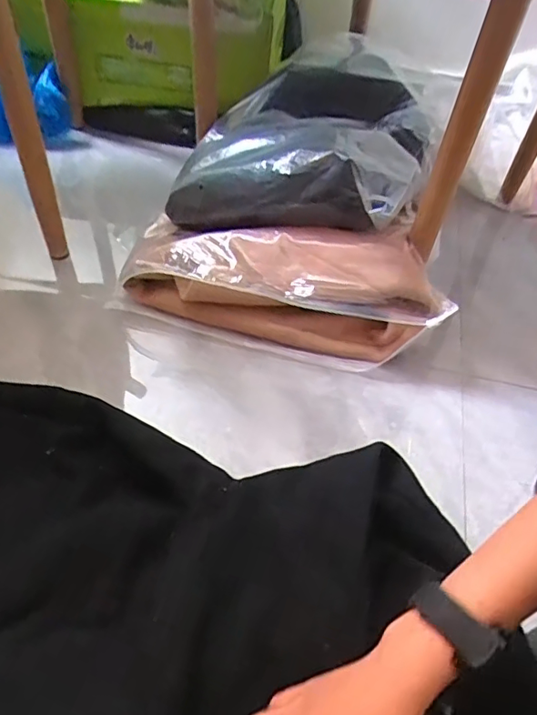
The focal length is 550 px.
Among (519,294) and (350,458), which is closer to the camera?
(350,458)

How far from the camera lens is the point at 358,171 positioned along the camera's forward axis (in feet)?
1.793

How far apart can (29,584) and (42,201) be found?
1.395 ft

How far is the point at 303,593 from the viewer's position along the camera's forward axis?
44.6 centimetres

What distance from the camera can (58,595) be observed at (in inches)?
17.54

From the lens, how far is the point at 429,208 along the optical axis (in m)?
0.649

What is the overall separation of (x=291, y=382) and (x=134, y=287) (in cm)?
22.5

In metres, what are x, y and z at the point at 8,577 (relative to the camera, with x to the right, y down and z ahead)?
(-0.216, 0.183, 0.453)

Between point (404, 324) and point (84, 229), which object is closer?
point (404, 324)

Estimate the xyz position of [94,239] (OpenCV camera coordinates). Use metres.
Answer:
(-0.350, -0.237, 1.094)

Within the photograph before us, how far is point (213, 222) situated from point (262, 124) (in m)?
0.182

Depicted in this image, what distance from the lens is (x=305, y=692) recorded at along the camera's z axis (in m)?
0.344

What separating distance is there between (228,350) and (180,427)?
11.5 cm

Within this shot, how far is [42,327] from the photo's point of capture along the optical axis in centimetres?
64.3

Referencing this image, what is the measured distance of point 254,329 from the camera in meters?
0.640

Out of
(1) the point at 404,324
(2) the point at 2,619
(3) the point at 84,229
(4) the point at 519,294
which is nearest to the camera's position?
(2) the point at 2,619

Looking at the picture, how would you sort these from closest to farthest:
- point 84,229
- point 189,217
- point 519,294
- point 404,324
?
point 404,324 → point 189,217 → point 519,294 → point 84,229

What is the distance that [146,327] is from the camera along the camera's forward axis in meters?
0.644

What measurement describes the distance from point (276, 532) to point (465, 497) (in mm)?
209

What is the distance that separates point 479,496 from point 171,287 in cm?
41.2

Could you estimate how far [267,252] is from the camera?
0.613 meters

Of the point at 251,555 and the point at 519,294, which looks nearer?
the point at 251,555

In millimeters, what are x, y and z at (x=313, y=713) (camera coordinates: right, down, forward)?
(27, 213, 326)
